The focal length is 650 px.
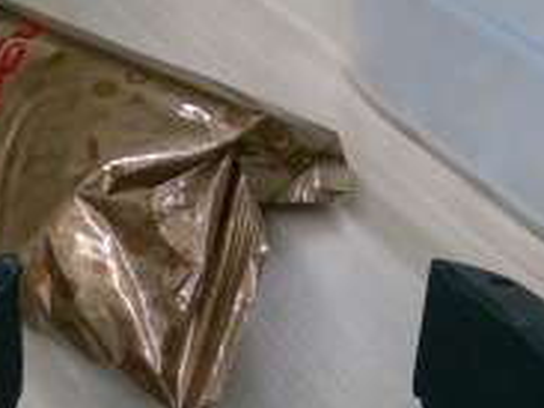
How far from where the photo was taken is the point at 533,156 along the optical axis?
0.511ft

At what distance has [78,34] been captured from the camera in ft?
0.54

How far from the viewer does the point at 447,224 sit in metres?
0.18

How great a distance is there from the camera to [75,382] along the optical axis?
0.474 ft

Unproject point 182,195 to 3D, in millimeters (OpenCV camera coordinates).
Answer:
(-20, -2, 140)

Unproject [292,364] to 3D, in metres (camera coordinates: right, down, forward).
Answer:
(0.005, 0.037, 0.151)

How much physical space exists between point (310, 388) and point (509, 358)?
0.07m

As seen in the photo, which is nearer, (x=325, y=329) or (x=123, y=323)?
(x=123, y=323)

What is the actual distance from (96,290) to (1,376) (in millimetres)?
51

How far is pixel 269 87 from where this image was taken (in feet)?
0.66

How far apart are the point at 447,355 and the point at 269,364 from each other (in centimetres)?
6.4

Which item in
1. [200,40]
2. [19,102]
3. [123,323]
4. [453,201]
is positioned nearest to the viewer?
[123,323]

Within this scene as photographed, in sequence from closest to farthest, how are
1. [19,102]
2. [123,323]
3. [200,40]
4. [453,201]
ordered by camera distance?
[123,323] → [19,102] → [453,201] → [200,40]

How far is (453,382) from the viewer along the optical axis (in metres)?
0.09

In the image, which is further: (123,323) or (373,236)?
(373,236)

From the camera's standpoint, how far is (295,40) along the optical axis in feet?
0.70

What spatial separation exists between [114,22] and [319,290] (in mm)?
118

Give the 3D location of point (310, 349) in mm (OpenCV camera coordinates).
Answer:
(9, 34, 153)

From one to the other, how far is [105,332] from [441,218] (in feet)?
0.30

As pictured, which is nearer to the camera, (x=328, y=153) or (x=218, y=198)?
(x=218, y=198)

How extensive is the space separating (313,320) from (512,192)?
58 mm

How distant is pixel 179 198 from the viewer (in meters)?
0.14

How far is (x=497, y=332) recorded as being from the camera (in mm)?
83
